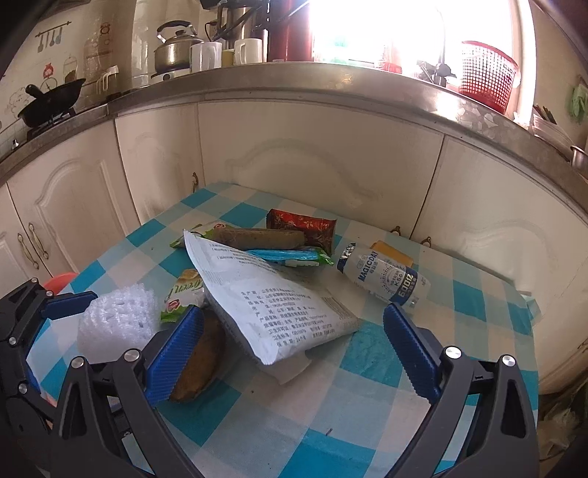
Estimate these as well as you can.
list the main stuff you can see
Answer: checked table, pile of packets and papers, black robot grippers, counter, pots, red basket
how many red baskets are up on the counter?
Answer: just one
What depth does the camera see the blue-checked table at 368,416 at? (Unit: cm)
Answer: It's 12.8 cm away.
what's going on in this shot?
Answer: Black robot grippers with blue pads are reaching over a blue-checked table with a pile of packets and printed paper, in front of a curved kitchen counter.
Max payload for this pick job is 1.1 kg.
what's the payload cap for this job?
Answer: The payload cap is 1.1 kg.
